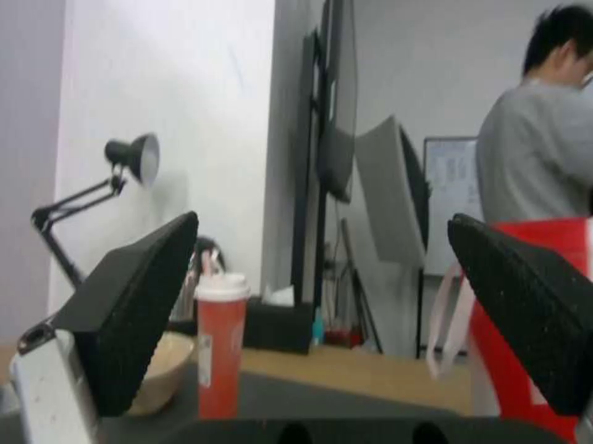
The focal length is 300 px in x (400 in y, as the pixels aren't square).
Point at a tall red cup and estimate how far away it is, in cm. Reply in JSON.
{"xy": [220, 346], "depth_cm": 45.8}
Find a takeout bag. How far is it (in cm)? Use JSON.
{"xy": [501, 362], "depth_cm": 36.4}
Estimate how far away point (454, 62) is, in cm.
280.0
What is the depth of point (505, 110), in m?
1.037
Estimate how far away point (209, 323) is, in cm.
45.6
